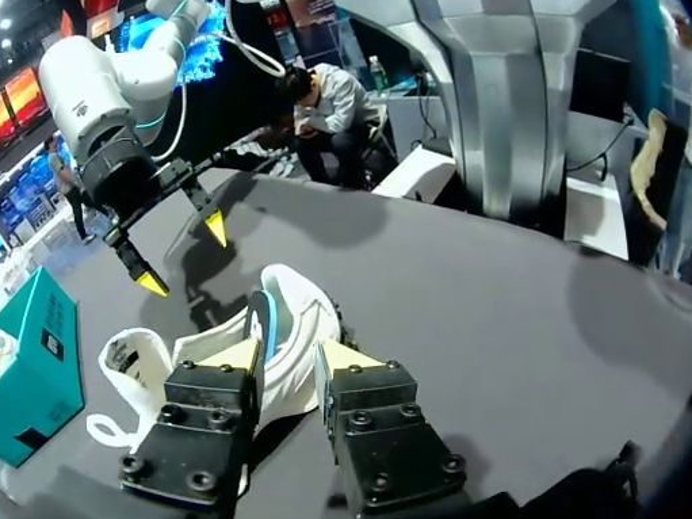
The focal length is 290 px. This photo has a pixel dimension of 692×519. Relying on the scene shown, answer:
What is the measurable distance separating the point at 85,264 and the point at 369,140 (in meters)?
1.625

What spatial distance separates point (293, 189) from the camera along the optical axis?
59.0 centimetres

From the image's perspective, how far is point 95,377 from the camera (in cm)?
30.5

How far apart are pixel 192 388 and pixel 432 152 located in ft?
3.728

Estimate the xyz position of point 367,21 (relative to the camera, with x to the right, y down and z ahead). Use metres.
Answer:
(0.068, -0.496, 0.450)

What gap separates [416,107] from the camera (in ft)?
3.354

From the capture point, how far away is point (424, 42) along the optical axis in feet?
1.515

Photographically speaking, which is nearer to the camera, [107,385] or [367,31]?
[107,385]

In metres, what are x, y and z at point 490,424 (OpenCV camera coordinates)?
(0.130, 0.143, 0.195)

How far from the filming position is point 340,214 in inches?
18.72

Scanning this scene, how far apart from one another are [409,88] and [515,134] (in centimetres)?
77.8

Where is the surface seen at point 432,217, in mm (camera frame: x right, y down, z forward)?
(130, -60, 411)

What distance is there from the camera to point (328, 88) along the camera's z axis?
4.496 feet

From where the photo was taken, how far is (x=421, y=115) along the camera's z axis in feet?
3.398

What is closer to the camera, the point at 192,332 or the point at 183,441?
the point at 183,441

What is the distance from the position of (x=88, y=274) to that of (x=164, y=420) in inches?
33.26

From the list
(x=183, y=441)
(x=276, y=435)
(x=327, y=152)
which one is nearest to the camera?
(x=183, y=441)

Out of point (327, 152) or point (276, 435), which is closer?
point (276, 435)

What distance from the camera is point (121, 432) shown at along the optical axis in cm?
23.3

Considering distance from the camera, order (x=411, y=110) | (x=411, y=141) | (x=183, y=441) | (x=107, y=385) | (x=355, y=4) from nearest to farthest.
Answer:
(x=183, y=441)
(x=107, y=385)
(x=355, y=4)
(x=411, y=110)
(x=411, y=141)

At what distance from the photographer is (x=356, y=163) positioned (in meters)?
1.703

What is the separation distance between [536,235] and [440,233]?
14.1 cm

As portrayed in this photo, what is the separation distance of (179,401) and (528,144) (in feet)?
2.329
